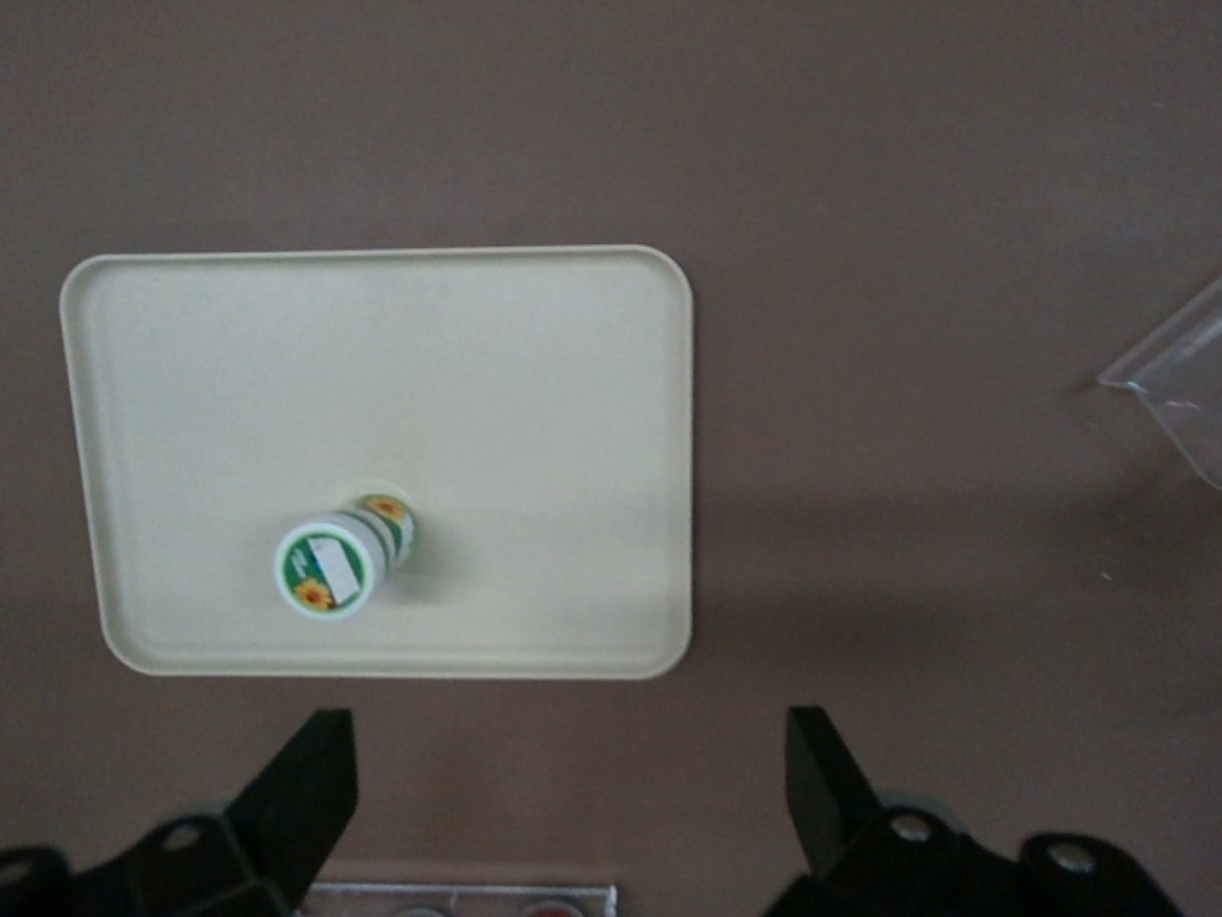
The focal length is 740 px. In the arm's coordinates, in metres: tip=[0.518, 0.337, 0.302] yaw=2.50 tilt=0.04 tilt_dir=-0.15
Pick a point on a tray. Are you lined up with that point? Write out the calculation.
Tray: at (503, 386)
Spot straight below the gripper: (625, 472)
Gap right in the image ≈ -0.074 m
Gap up in the image ≈ 0.054 m
Image right, in the arm's axes = (cos(yaw), sin(yaw)) = (cos(2.50), sin(2.50)) = (-0.801, 0.598)
Image up, in the arm's axes = (-sin(yaw), cos(yaw)) = (-0.598, -0.801)
Move = gap right * image right + gap up * image up = -0.074 * (-0.801, 0.598) + 0.054 * (-0.598, -0.801) = (0.027, -0.088) m
Target = tip + move = (0.518, 0.337) + (0.027, -0.088) = (0.545, 0.249) m
Length of the move = sqrt(0.027^2 + (-0.088)^2) = 0.092 m
Lined up (within 0.02 m)? 0.092 >= 0.02, so no
